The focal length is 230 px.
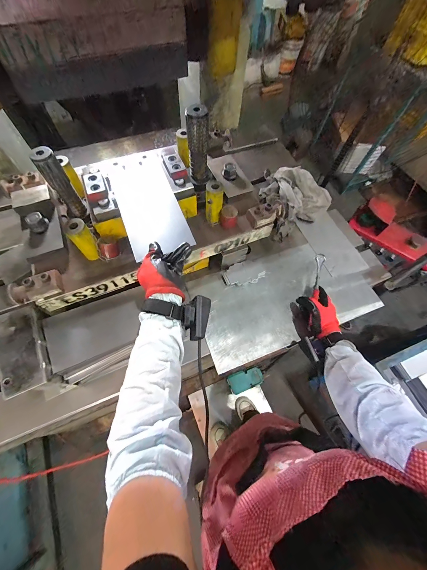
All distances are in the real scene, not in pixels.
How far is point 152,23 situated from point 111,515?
538 millimetres

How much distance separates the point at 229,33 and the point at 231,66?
3.2cm

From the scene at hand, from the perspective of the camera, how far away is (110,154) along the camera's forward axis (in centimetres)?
116.1

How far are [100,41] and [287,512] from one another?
21.17 inches

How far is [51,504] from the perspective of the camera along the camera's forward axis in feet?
3.794

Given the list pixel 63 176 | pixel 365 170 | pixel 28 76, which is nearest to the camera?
pixel 28 76

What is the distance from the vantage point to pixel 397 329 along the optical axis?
168.6 centimetres

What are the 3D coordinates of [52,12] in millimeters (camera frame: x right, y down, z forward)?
(-172, -291, 246)

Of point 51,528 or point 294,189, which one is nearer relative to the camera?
point 294,189

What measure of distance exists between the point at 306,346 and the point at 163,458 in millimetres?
394

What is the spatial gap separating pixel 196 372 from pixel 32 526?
1.028 metres

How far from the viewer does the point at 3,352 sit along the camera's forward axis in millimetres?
434

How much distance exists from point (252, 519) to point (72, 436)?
157.9cm

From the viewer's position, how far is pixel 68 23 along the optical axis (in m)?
0.256

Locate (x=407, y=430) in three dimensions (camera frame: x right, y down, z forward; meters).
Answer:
(0.255, 0.190, 0.302)

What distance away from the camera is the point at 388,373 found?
1.234m

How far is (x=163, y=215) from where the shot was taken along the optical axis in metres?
0.486

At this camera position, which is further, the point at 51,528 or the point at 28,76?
the point at 51,528

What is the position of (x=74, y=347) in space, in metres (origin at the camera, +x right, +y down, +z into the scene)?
(-0.296, 0.133, 0.489)

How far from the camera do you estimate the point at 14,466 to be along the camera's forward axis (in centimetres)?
106.3

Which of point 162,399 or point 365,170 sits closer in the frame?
point 162,399

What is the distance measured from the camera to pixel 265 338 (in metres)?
0.599

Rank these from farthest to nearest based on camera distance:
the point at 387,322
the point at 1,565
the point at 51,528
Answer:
the point at 387,322, the point at 51,528, the point at 1,565
